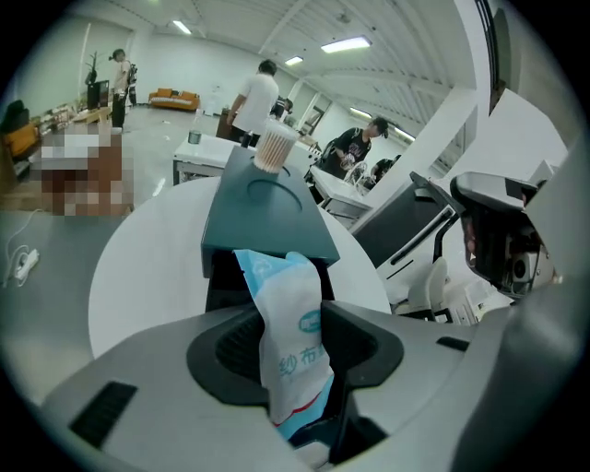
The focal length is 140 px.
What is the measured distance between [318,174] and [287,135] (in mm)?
1211

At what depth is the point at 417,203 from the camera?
81.8 cm

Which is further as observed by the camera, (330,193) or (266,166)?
(330,193)

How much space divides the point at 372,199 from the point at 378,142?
5.283 m

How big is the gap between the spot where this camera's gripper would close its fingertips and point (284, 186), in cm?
17.9

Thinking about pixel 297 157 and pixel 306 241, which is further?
pixel 297 157

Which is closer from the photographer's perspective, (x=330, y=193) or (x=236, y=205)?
(x=236, y=205)

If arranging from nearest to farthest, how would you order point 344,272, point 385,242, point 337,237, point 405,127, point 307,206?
point 307,206
point 344,272
point 337,237
point 385,242
point 405,127

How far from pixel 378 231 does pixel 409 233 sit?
0.838ft

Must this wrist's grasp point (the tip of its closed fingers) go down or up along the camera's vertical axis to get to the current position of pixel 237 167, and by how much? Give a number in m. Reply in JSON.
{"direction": "up", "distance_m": 0.160}

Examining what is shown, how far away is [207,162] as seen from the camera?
25.15 inches

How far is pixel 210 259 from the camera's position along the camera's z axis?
4.65 inches

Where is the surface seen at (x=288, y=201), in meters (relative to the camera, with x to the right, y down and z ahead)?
(-0.009, -0.049, 0.207)

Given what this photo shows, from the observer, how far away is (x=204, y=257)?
0.379ft

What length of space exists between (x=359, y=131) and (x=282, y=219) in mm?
1729

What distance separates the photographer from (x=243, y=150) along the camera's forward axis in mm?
249

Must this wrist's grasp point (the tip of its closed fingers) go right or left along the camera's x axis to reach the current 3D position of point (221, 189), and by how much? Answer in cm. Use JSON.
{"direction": "left", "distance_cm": 9.7}

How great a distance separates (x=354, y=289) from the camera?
0.268 m

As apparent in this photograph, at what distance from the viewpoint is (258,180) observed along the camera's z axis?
20.7 centimetres

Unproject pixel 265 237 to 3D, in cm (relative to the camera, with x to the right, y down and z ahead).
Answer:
(-3.1, 0.4, 14.7)

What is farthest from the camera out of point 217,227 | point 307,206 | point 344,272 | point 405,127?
point 405,127

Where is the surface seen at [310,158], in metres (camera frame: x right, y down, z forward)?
(0.421, -1.963, 3.358)

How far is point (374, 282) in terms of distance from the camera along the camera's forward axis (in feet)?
1.000

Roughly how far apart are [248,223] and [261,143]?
0.146 m

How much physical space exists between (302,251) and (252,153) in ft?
0.755

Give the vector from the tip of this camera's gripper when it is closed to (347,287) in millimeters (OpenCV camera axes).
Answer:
(100, 55, 154)

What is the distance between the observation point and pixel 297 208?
0.674ft
